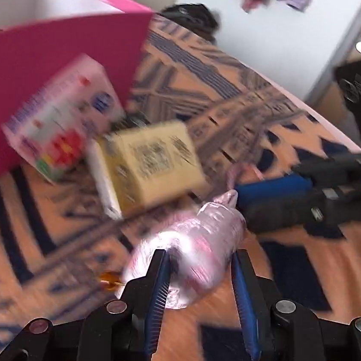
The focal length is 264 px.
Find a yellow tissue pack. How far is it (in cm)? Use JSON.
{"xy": [153, 162], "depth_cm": 17.3}
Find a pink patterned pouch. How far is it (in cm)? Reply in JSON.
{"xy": [195, 253], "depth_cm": 11.4}
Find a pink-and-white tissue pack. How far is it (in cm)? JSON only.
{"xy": [63, 119], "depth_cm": 14.0}
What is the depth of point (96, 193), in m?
0.178
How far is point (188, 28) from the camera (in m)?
1.376
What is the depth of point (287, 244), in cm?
20.8
